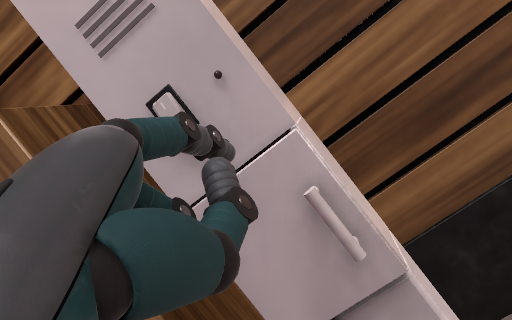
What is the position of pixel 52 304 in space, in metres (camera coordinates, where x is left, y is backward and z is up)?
(0.038, -0.075, -0.027)

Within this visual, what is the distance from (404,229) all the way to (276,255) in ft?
1.363

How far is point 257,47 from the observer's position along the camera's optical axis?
1.971 ft

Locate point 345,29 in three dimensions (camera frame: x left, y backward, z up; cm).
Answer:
(-13.0, -57.7, 19.0)

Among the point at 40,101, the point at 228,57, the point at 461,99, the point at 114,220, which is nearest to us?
the point at 114,220

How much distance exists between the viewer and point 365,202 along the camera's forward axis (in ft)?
1.009

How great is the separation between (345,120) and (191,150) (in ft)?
1.465

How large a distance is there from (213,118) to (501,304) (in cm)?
58.9

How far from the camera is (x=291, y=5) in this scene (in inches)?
22.96

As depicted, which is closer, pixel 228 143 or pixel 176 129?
pixel 176 129

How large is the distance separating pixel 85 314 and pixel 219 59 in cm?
19.6

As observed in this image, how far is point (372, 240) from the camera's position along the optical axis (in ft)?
0.823

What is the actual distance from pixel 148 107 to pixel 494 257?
57.5 centimetres

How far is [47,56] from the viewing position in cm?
65.4

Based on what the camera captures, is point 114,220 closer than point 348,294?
Yes

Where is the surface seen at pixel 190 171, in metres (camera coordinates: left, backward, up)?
(0.044, -0.267, -0.008)

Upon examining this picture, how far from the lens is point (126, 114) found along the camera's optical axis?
267 mm

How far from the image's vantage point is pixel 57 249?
0.082 metres

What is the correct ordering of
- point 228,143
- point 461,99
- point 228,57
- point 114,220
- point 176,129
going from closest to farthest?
point 114,220, point 176,129, point 228,143, point 228,57, point 461,99

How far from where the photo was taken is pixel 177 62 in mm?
256

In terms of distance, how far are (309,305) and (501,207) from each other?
0.456 m

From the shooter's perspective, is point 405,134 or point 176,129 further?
point 405,134

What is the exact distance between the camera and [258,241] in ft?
0.862
